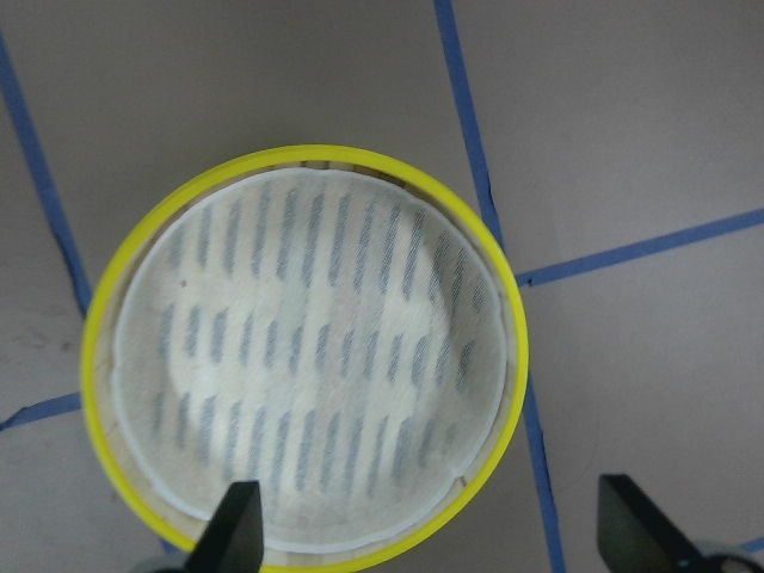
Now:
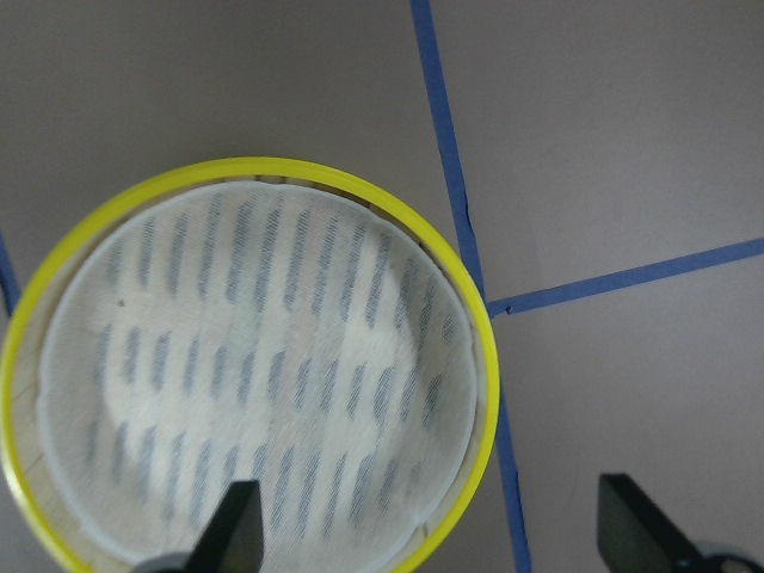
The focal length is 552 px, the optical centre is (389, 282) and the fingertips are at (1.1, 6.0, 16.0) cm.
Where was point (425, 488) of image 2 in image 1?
[461, 445]
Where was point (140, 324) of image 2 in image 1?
[200, 302]
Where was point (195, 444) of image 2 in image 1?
[251, 411]
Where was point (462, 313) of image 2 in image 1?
[490, 283]
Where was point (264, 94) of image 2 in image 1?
[303, 89]
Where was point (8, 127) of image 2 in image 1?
[76, 128]
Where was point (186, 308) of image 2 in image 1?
[241, 287]
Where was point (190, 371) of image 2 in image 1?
[246, 344]
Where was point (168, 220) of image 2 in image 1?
[224, 206]
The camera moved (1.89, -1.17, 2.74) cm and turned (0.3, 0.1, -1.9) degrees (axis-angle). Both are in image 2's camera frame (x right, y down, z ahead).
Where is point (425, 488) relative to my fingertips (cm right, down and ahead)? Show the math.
Same point in image 1: (461, 445)
Lens distortion: small
Corrected for the turn = (461, 445) rotated by (-0.3, -0.1, 1.9) degrees = (455, 450)
Parallax in y = 450 − 488 = -38 px
Pixels from centre = 450 − 282 = 168 px
Depth = (focal length × move down − pixels from centre × move ahead) ÷ parallax = (552 × (-1.17) − 168 × 2.74) ÷ (-38) = (-645.84 − 460.32) ÷ (-38) = -1106.16 ÷ (-38) = 29.1 cm
Right of the camera = (x − centre x) × depth ÷ focal length = (425 − 389) × 29.1 ÷ 552 = 1.9 cm
Down from the camera = (y − centre y) × depth ÷ focal length = (488 − 282) × 29.1 ÷ 552 = 10.9 cm
Offset = (right, down, depth) − fingertips = (1.9, 10.9, 29.1) − (1.1, 6.0, 16.0) = (0.8, 4.9, 13.1) cm
Would closing now pinch that exact spot? no
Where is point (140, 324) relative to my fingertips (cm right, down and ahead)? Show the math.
Same point in image 1: (200, 302)
Lens distortion: small
Corrected for the turn = (200, 302) rotated by (-0.3, -0.1, 1.9) degrees = (198, 299)
Parallax in x = 198 − 140 = 58 px
Pixels from centre = 198 − 389 = -191 px
Depth = (focal length × move right − pixels from centre × move ahead) ÷ parallax = (552 × 1.89 − (-191) × 2.74) ÷ 58 = (1043.28 − (-523.34)) ÷ 58 = 1566.62 ÷ 58 = 27.0 cm
Right of the camera = (x − centre x) × depth ÷ focal length = (140 − 389) × 27.0 ÷ 552 = -12.2 cm
Down from the camera = (y − centre y) × depth ÷ focal length = (324 − 282) × 27.0 ÷ 552 = 2.1 cm
Offset = (right, down, depth) − fingertips = (-12.2, 2.1, 27.0) − (1.1, 6.0, 16.0) = (-13.3, -3.9, 11.0) cm
Would closing now pinch that exact spot? no
